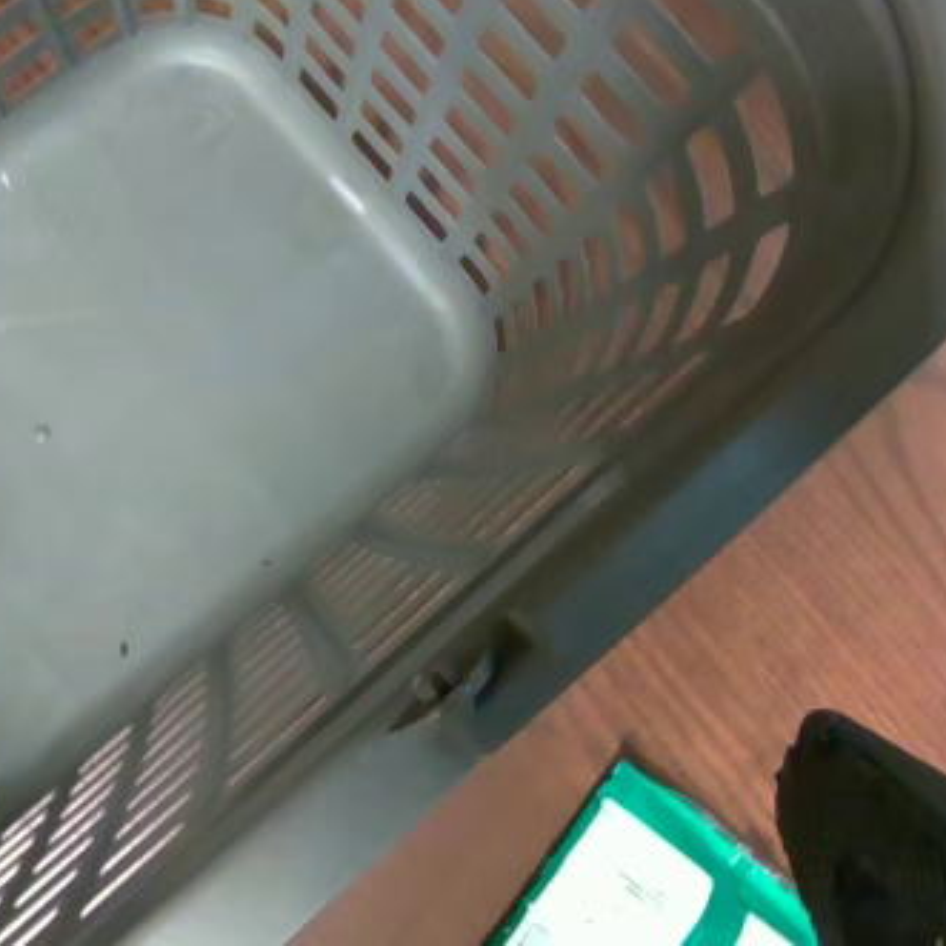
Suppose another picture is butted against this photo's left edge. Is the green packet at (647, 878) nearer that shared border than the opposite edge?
No
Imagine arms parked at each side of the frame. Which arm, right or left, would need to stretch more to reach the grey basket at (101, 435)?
Right
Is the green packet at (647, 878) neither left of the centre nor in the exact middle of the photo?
Yes
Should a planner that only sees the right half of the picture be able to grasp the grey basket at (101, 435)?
No
